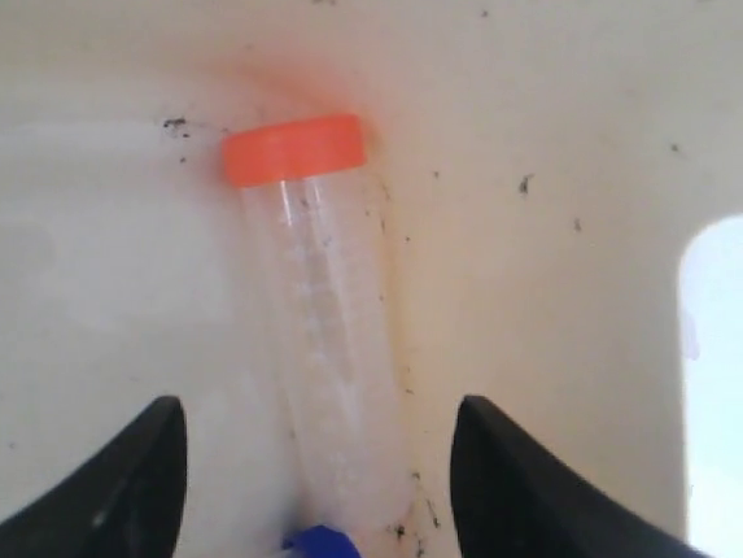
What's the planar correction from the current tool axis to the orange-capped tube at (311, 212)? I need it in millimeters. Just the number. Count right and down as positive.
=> (-2, -31)
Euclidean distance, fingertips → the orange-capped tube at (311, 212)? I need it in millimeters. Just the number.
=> 60
